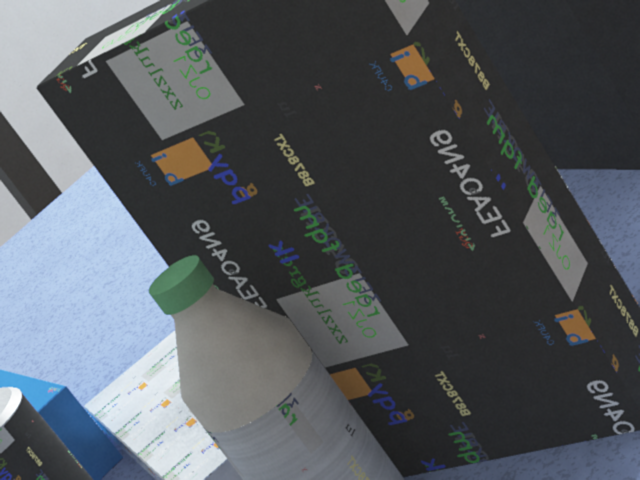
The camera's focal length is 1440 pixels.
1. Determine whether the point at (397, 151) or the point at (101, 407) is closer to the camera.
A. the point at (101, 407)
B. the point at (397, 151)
B. the point at (397, 151)
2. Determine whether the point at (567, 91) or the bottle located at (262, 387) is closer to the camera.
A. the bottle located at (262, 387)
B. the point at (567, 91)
A. the bottle located at (262, 387)
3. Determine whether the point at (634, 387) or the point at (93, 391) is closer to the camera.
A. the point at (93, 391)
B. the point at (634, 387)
B. the point at (634, 387)
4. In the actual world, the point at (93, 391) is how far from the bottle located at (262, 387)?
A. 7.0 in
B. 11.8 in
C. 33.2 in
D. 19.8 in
D. 19.8 in
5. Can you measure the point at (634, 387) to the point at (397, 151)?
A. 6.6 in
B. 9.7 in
A. 6.6 in
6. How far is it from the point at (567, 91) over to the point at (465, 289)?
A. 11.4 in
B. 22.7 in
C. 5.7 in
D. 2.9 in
A. 11.4 in
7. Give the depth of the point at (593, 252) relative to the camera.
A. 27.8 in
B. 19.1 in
A. 27.8 in
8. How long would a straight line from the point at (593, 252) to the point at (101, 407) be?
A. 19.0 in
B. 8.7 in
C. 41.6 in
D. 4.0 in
A. 19.0 in
